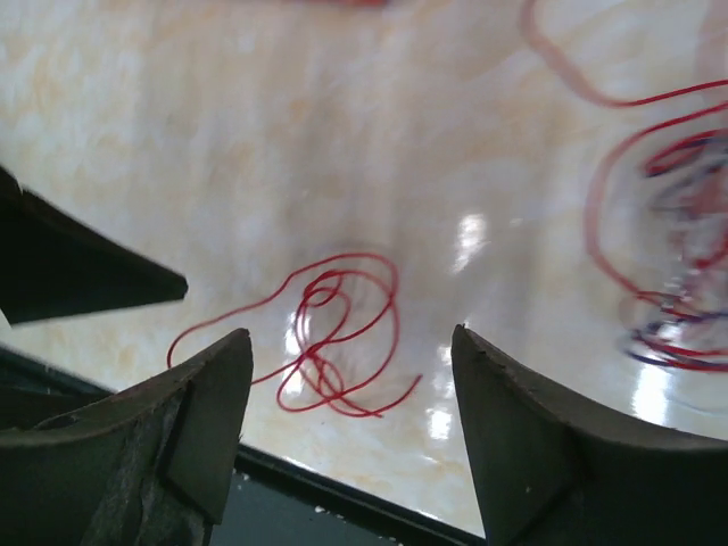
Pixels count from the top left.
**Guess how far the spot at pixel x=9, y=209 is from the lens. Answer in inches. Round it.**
6in

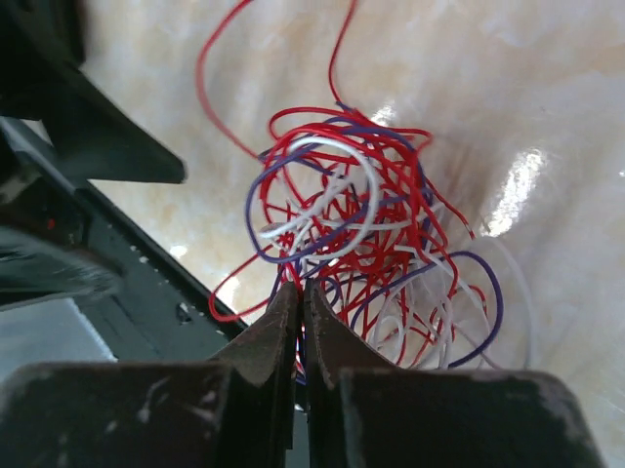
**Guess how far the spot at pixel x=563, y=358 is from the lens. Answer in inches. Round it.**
6in

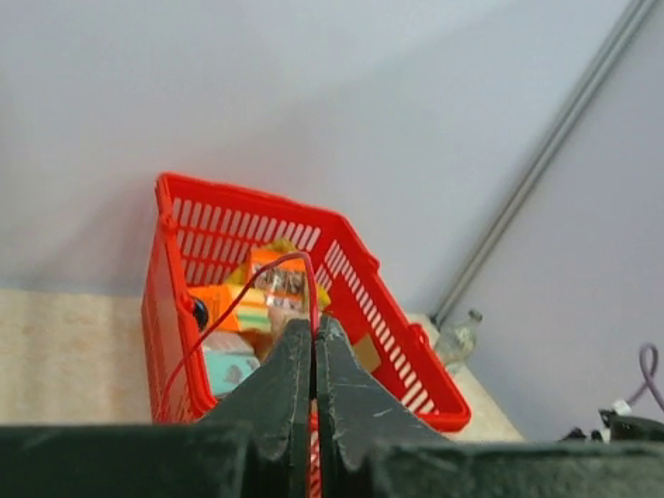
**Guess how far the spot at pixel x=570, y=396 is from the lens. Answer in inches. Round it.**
41in

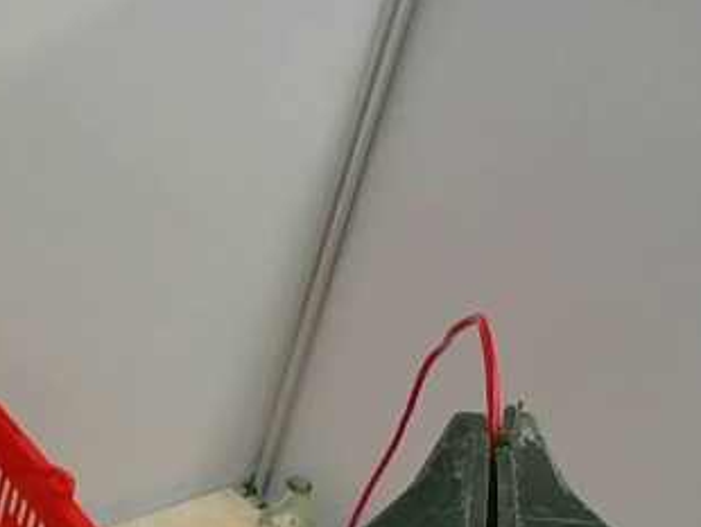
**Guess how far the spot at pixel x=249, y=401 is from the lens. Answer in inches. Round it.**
47in

